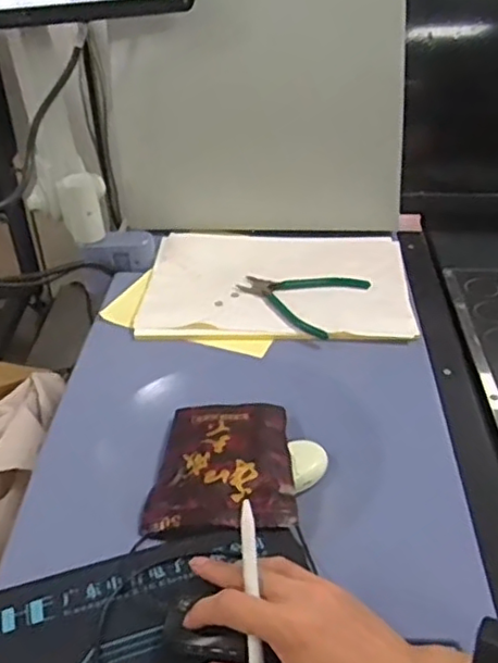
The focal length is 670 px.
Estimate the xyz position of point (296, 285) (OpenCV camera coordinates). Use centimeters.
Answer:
(5.6, -5.4, 78.9)

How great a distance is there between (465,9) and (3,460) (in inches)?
55.35

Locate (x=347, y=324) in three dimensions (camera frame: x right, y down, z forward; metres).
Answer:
(0.109, -0.008, 0.742)

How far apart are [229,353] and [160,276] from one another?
0.18m

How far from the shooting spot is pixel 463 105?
1731mm

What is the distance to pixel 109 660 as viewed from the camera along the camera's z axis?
43.3 centimetres

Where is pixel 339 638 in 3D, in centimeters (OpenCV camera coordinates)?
(5.2, 17.7, 38.1)

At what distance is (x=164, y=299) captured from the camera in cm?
79.5

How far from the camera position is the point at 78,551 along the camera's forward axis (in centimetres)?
50.9

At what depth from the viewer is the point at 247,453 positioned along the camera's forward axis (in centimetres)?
57.9

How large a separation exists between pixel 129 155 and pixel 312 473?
0.52 m

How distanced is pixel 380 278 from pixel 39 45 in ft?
1.52

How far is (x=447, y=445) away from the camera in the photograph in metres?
0.59

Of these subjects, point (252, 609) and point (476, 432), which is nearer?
point (252, 609)

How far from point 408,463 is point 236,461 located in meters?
0.15

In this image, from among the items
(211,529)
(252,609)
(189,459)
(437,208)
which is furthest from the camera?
(437,208)

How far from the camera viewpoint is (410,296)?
78.3 cm

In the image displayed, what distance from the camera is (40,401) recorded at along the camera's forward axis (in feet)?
2.90

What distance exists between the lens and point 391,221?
0.93 m

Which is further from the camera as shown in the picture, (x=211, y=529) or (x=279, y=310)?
(x=279, y=310)

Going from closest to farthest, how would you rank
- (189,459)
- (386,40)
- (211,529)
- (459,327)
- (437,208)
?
(211,529) → (189,459) → (459,327) → (386,40) → (437,208)

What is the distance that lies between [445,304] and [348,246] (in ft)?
0.54

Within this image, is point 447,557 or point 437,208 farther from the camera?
point 437,208
